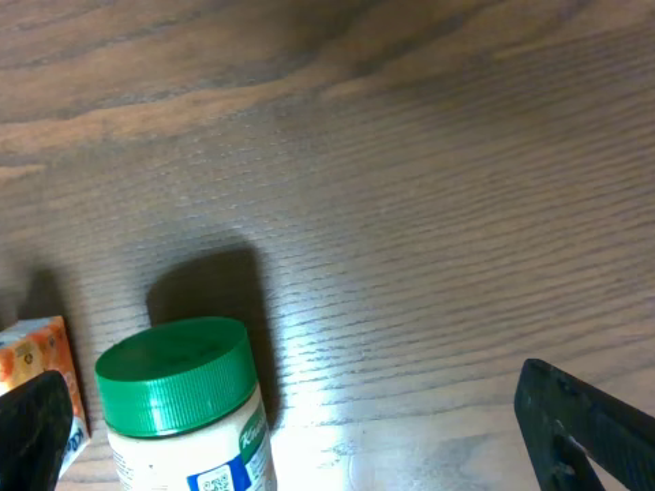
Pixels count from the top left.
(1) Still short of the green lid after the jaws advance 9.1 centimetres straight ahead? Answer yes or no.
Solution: No
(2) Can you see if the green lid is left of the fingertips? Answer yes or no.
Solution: Yes
